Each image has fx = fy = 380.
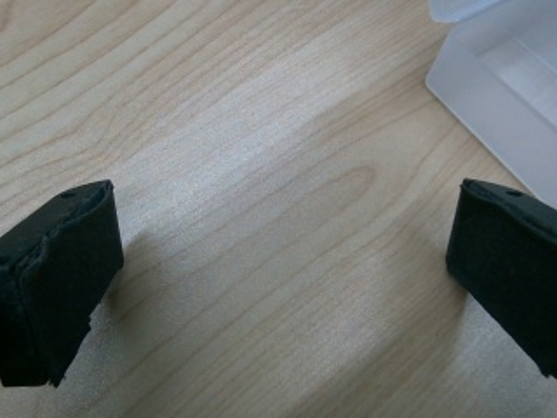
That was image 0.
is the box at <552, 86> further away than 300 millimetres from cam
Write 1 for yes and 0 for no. 0
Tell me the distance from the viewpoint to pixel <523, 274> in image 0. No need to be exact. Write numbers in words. sixty-eight millimetres
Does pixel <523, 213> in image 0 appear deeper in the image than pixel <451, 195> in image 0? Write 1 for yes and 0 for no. 0
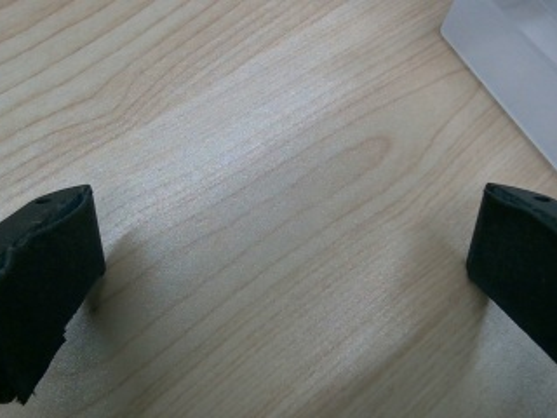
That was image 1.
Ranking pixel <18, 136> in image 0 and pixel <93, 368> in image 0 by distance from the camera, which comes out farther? pixel <18, 136> in image 0
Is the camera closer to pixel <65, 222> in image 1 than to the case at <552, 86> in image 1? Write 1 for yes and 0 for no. 1
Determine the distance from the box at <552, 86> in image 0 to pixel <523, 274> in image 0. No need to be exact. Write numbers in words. ninety-three millimetres
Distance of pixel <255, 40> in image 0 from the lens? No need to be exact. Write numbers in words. one hundred twenty-nine millimetres
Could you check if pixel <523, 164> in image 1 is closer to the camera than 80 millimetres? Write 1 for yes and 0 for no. 0
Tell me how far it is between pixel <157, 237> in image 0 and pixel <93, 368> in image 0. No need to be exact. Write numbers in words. thirty-four millimetres
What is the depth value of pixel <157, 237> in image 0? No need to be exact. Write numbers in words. ninety-nine millimetres
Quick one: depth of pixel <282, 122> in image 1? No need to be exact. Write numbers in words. one hundred twelve millimetres
